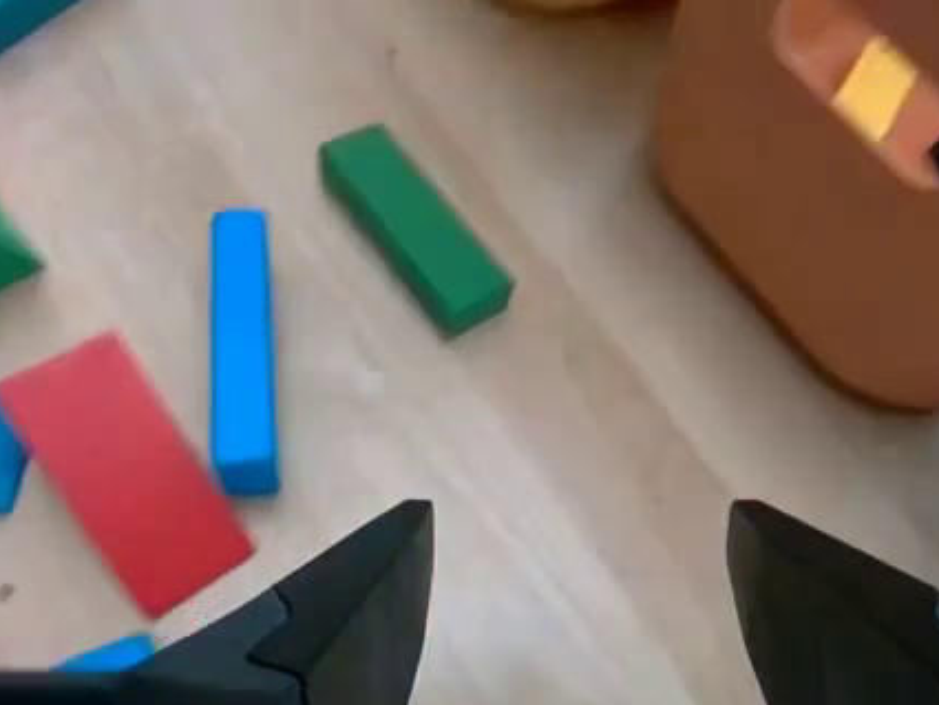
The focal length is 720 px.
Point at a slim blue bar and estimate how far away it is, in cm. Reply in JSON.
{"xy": [239, 341], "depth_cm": 18.1}
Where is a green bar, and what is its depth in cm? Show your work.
Pixel: (416, 228)
Edge pixels: (341, 137), (485, 318)
Apparent size = √((485 − 341)² + (318 − 137)²) = 231 px
True size ≈ 7.6 cm
Depth = focal length × true size ÷ apparent size = 720 × 7.6 ÷ 231 = 23.7 cm
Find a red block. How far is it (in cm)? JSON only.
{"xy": [122, 469], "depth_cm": 16.8}
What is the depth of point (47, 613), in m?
0.166
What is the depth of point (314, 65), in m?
0.260
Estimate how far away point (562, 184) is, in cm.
25.7
